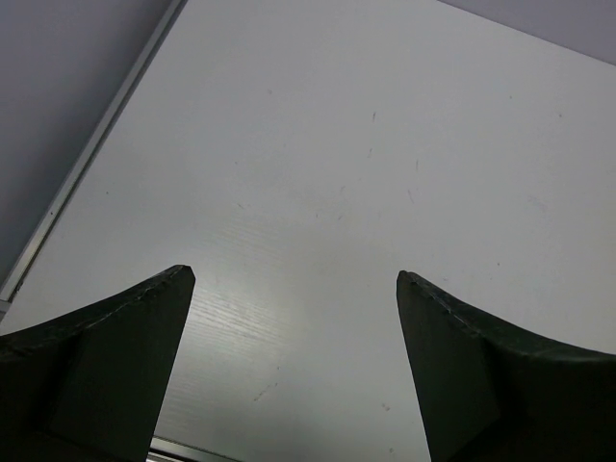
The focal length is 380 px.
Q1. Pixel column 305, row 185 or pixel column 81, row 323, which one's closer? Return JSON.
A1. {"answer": "pixel column 81, row 323"}

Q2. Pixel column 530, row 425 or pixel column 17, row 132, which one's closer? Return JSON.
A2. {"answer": "pixel column 530, row 425"}

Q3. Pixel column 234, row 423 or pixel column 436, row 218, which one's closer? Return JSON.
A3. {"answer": "pixel column 234, row 423"}

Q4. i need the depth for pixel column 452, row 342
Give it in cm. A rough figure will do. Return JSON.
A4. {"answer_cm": 9}

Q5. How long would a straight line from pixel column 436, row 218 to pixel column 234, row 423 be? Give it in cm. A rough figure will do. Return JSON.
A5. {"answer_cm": 33}

